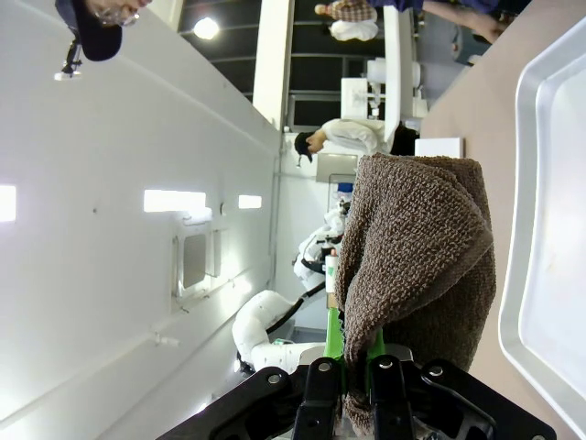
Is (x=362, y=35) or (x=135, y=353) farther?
(x=362, y=35)

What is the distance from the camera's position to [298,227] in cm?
557.5

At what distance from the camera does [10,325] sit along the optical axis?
125.8 cm

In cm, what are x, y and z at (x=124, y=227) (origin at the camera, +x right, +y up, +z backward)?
(-118.8, 1.7, -223.0)

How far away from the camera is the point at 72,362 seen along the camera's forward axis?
5.514 ft

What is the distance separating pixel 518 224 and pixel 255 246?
471.3cm

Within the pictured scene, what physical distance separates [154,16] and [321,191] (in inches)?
151.17

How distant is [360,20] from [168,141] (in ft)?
10.746

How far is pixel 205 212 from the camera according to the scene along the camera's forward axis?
3.444 m

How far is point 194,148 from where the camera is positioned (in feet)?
10.424

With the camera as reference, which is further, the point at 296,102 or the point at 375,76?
the point at 296,102

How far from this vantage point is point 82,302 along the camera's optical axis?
1.820m

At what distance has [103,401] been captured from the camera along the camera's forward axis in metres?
1.884

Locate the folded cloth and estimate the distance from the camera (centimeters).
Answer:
[412, 247], 10.5 centimeters

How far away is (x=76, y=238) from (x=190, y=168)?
1532 mm

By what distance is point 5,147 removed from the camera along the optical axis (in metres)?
1.227

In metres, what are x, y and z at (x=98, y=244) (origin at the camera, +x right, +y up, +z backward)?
(-1.257, -0.094, -1.977)

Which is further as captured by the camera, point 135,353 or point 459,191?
point 135,353
